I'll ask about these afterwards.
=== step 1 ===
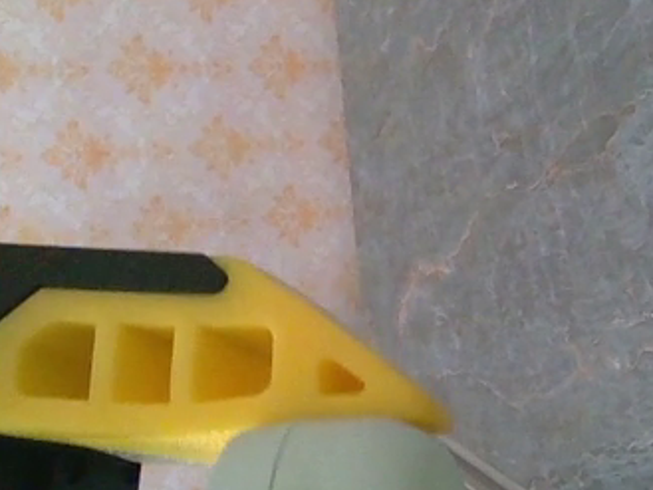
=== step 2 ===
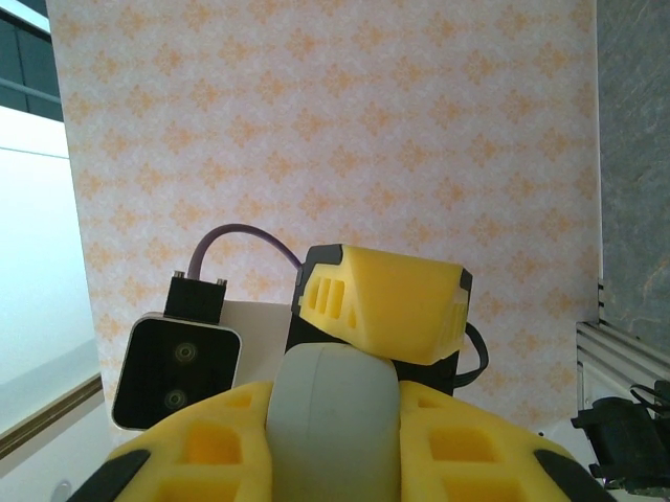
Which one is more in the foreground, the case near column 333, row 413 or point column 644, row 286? the case near column 333, row 413
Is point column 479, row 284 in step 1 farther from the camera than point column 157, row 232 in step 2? no
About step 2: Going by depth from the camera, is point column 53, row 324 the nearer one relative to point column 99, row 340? no
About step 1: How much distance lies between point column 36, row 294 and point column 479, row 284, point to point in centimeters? 38.4 centimeters
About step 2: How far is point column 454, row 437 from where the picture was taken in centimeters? 6.8 centimeters
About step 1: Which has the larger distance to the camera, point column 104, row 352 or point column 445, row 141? point column 445, row 141
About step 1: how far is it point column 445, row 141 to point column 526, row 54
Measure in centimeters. 11.4 centimeters
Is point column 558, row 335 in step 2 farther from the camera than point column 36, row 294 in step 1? yes
